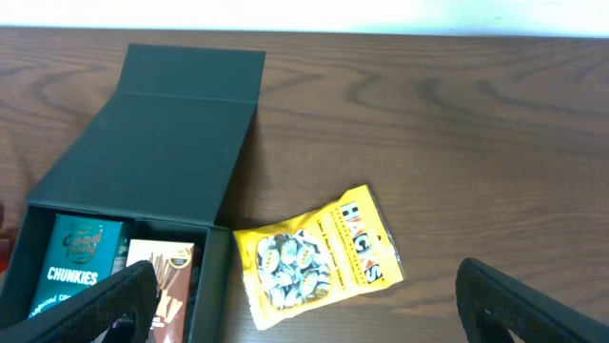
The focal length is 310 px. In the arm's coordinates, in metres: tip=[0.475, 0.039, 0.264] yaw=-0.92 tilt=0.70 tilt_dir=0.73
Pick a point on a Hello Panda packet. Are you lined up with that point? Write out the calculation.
Hello Panda packet: pixel (320, 257)
Going straight down, the gripper lands at: (317, 264)
Gap right in the image: about 0.003 m
Gap up in the image: about 0.007 m
Image right, in the arm's axes = (cos(yaw), sin(yaw)) = (cos(-0.92), sin(-0.92)) = (0.606, -0.796)
Image up, in the arm's axes = (-sin(yaw), cos(yaw)) = (0.796, 0.606)
Move = gap right * image right + gap up * image up = 0.003 * (0.606, -0.796) + 0.007 * (0.796, 0.606) = (0.007, 0.002) m
New position = tip + move = (0.475, 0.039) + (0.007, 0.002) = (0.482, 0.041) m
Length of the move = sqrt(0.007^2 + 0.002^2) = 0.007 m
Lined up (within 0.02 m)? 0.007 < 0.02, so yes
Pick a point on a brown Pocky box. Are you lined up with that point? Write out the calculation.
Brown Pocky box: pixel (167, 255)
Going straight down, the gripper lands at: (317, 264)
Gap right in the image: about -0.165 m
Gap up in the image: about 0.008 m
Image right, in the arm's axes = (cos(yaw), sin(yaw)) = (cos(-0.92), sin(-0.92)) = (0.606, -0.796)
Image up, in the arm's axes = (-sin(yaw), cos(yaw)) = (0.796, 0.606)
Move = gap right * image right + gap up * image up = -0.165 * (0.606, -0.796) + 0.008 * (0.796, 0.606) = (-0.094, 0.136) m
New position = tip + move = (0.475, 0.039) + (-0.094, 0.136) = (0.381, 0.175) m
Length of the move = sqrt((-0.094)^2 + 0.136^2) = 0.165 m
Lined up (within 0.02 m)? 0.165 >= 0.02, so no
